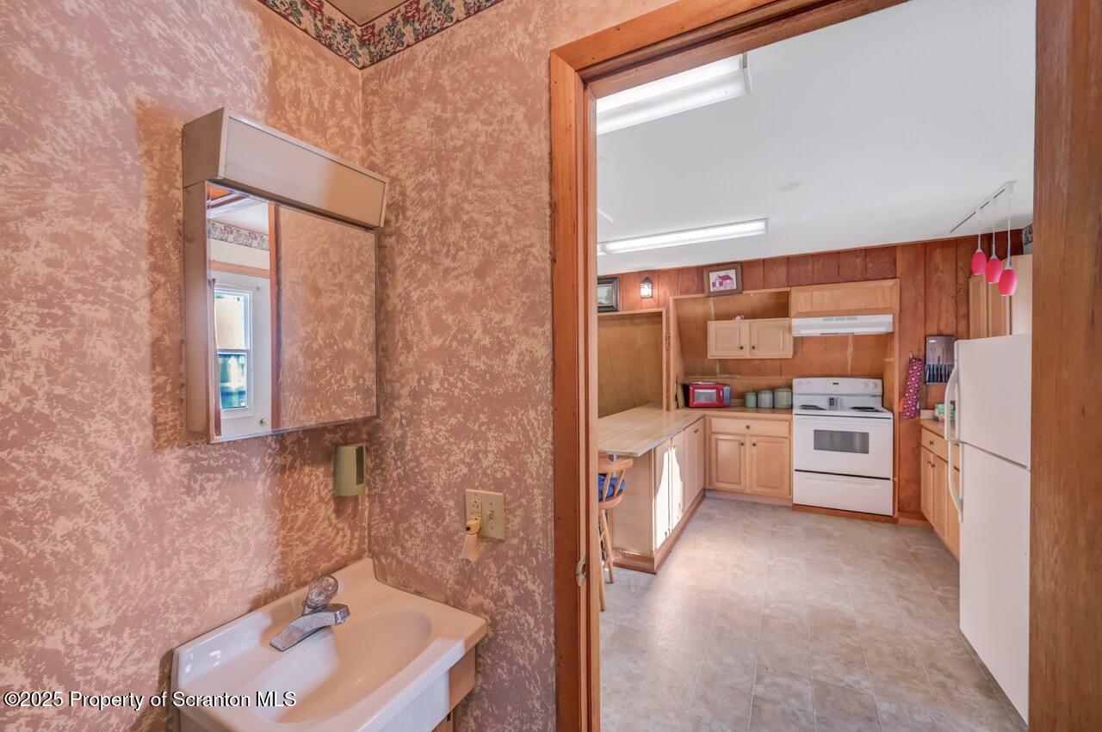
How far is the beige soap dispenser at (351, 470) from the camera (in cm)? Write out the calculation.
Endpoints: (349, 444), (349, 497)
Actual span ~ 14.8 cm
Span in pixels = 497 - 444 = 53 px
Focal length ~ 460 px
Depth = focal length * actual span / span in pixels = 460 * 14.8 / 53 = 128.5 cm
